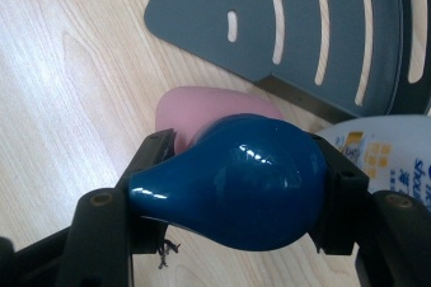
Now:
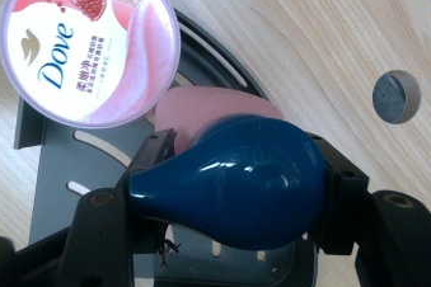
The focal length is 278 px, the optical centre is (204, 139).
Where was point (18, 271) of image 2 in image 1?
on the gripper
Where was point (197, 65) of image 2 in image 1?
out of view
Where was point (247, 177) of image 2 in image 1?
moved
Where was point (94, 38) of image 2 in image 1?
out of view
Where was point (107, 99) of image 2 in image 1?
out of view
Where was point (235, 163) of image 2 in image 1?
moved
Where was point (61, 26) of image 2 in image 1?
out of view
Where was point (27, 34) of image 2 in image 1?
out of view
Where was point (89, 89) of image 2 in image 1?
out of view
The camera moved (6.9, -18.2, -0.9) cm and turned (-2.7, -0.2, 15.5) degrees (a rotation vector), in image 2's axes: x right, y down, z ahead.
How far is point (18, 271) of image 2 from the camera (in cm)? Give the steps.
Match in image 1: it moves with the camera, so can't triangulate
Depth ≈ 6.0 cm
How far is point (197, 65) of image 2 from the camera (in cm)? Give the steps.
Match in image 1: out of view, so can't triangulate
Depth ≈ 22.8 cm
